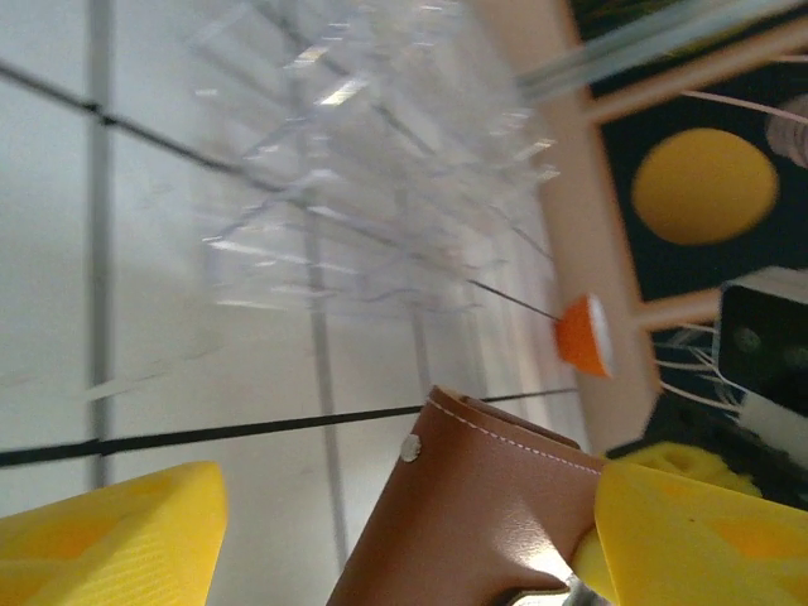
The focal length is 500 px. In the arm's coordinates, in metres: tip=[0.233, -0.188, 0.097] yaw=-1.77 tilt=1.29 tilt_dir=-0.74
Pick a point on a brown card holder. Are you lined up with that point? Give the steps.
Brown card holder: at (481, 518)
Going straight down, the gripper lands at: (118, 513)
Gap right in the image ≈ 0.046 m
Gap up in the image ≈ -0.002 m
Image right, in the arm's axes = (cos(yaw), sin(yaw)) = (cos(-1.77), sin(-1.77)) = (-0.198, -0.980)
Image up, in the arm's axes = (-sin(yaw), cos(yaw)) = (0.980, -0.198)
Move = gap right * image right + gap up * image up = 0.046 * (-0.198, -0.980) + (-0.002) * (0.980, -0.198) = (-0.011, -0.045) m
New position = tip + move = (0.233, -0.188) + (-0.011, -0.045) = (0.222, -0.233) m
Distance to move = sqrt((-0.011)^2 + (-0.045)^2) = 0.046 m
Lined up (within 0.02 m)? 0.046 >= 0.02, so no
